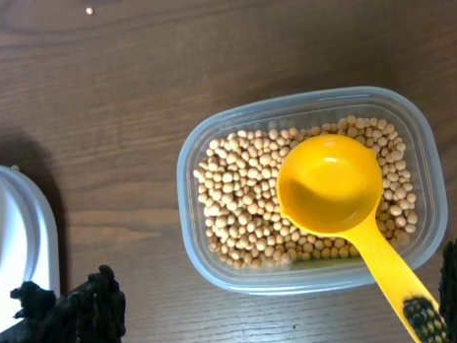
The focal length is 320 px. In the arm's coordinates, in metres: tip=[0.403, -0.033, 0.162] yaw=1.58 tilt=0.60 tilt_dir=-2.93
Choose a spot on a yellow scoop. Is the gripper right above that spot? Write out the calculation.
Yellow scoop: pixel (330, 176)
Spot straight below the gripper: (294, 257)
Gap right in the image ≈ 0.024 m
Gap up in the image ≈ 0.053 m
Image right, in the arm's axes = (cos(yaw), sin(yaw)) = (cos(1.58), sin(1.58)) = (-0.009, 1.000)
Image up, in the arm's axes = (-sin(yaw), cos(yaw)) = (-1.000, -0.009)
Move = gap right × image right + gap up × image up = 0.024 × (-0.009, 1.000) + 0.053 × (-1.000, -0.009) = (-0.053, 0.024) m
Target = tip + move = (0.403, -0.033) + (-0.053, 0.024) = (0.350, -0.009) m
Length of the move = √((-0.053)² + 0.024²) = 0.058 m
Lined up (within 0.02 m)? 0.058 ≥ 0.02, so no
